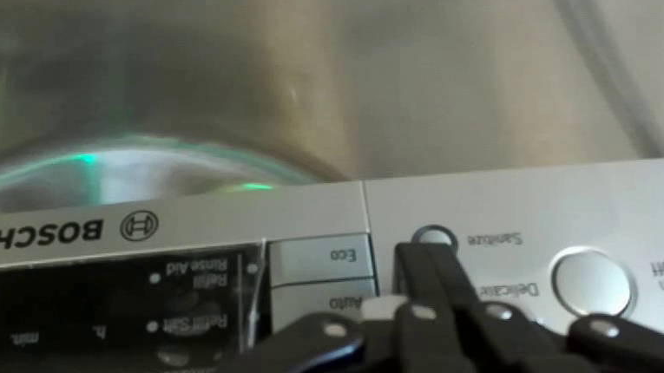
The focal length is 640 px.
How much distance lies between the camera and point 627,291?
178 mm

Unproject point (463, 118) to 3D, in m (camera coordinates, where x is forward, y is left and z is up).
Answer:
(0.248, -0.050, 0.026)

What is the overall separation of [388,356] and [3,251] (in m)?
0.131

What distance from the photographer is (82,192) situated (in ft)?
0.749

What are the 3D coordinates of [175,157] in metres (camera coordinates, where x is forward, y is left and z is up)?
(0.239, 0.059, 0.011)

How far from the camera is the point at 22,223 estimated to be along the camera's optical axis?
0.640 ft

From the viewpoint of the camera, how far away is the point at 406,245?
163 millimetres

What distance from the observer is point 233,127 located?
249mm

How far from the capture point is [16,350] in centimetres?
17.2

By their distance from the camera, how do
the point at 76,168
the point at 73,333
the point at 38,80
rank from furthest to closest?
the point at 38,80, the point at 76,168, the point at 73,333

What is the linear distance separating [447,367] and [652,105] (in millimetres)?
189

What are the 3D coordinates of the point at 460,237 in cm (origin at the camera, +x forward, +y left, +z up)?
(19.0, -3.8, -1.5)

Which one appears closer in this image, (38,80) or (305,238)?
(305,238)

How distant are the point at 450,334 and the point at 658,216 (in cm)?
11.0

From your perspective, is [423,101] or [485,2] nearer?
[423,101]

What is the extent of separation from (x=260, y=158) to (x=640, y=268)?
13.1cm

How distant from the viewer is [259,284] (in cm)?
18.0

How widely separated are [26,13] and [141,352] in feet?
0.698

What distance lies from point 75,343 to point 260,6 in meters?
0.187

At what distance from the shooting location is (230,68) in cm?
27.3

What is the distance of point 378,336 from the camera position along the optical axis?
126 millimetres

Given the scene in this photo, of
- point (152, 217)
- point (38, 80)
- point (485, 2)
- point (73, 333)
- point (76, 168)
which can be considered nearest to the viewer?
point (73, 333)

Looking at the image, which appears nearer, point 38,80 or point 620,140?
point 620,140
